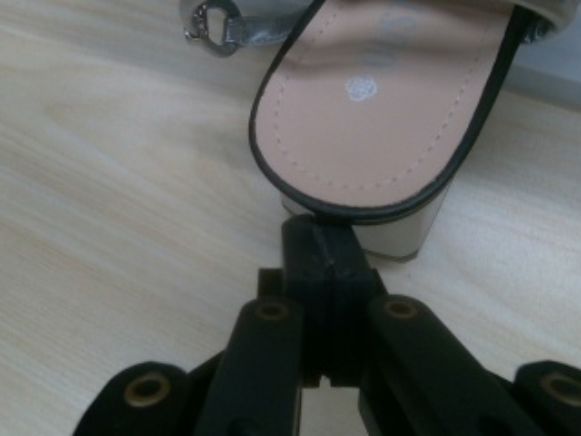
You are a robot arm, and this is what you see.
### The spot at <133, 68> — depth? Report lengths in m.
The distance between the lens and the spot at <133, 68> is 0.172 m.

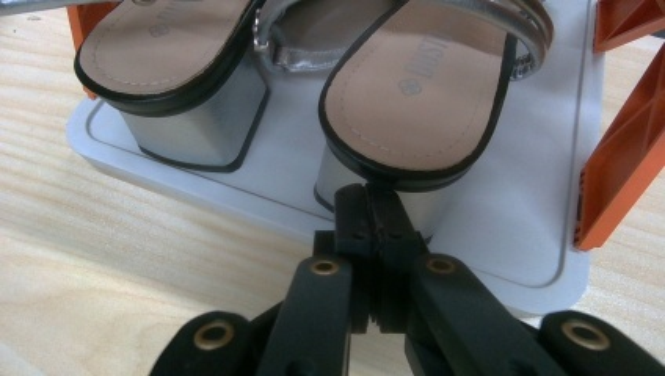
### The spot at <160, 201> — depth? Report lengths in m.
The distance between the lens and the spot at <160, 201> is 0.160 m.

